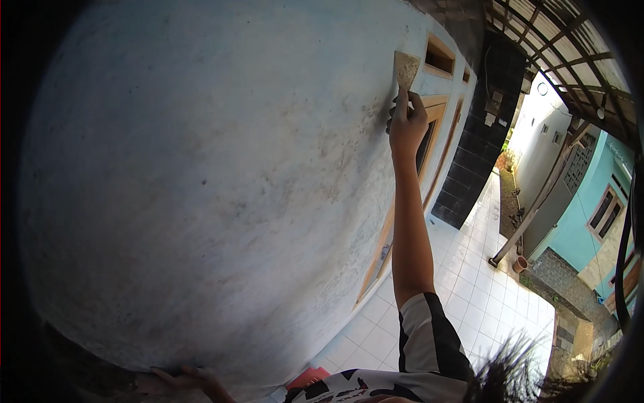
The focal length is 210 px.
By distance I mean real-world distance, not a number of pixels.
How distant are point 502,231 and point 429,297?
4170mm

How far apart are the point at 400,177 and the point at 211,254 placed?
313 millimetres

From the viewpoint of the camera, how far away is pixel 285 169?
0.796ft

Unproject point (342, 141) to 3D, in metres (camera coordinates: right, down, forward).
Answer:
(0.014, -0.098, 0.306)

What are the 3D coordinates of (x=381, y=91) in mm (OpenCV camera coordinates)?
(83, -199, 313)

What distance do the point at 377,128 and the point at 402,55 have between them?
15.4cm

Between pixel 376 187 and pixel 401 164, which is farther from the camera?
pixel 376 187

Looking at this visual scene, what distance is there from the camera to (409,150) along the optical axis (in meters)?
0.323

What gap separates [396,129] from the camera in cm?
32.2

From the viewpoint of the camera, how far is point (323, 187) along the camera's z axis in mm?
329

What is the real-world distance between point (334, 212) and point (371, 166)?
128mm

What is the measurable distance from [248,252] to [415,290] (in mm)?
295

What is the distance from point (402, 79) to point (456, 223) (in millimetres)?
3327

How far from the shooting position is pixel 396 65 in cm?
29.6

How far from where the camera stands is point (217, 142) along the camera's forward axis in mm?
151

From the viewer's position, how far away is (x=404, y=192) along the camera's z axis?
0.346 meters

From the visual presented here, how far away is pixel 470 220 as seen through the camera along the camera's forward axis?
3264 millimetres

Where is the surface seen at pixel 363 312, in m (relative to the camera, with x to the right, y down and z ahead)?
(0.321, 1.143, 2.004)

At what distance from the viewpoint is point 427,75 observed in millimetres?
447
